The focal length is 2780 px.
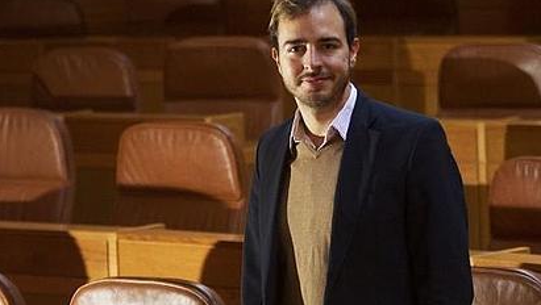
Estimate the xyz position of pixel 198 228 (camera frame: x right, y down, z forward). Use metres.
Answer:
(-0.21, 0.22, 8.12)

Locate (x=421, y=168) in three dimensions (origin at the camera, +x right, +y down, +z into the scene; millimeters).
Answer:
(208, 23, 3818)

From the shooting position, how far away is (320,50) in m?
3.82

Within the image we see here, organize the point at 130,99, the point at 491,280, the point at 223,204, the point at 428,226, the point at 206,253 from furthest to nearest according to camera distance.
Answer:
the point at 130,99 > the point at 223,204 > the point at 206,253 > the point at 491,280 > the point at 428,226

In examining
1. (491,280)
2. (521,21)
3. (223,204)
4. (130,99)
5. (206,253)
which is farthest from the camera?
(521,21)

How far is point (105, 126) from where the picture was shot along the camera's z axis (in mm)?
10070

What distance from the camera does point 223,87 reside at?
11193 millimetres

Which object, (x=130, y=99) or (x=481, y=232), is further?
(x=130, y=99)

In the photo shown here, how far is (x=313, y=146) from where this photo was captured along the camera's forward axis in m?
3.94

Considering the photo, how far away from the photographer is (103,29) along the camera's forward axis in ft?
50.9

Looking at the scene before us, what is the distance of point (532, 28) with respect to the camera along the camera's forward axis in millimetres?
14237

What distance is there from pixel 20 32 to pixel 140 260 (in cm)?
832

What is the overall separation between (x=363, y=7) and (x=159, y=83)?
7.17 feet

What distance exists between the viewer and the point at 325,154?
392 cm

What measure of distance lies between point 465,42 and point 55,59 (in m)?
1.90

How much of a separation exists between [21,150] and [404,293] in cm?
501

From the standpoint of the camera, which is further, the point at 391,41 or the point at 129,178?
the point at 391,41

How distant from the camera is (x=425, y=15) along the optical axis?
580 inches

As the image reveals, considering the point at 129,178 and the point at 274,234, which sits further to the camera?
the point at 129,178

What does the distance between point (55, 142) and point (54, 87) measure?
291 cm

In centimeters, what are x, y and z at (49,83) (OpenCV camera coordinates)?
(-92, -29, 1156)

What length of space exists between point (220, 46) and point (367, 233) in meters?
7.47

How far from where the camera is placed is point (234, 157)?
317 inches
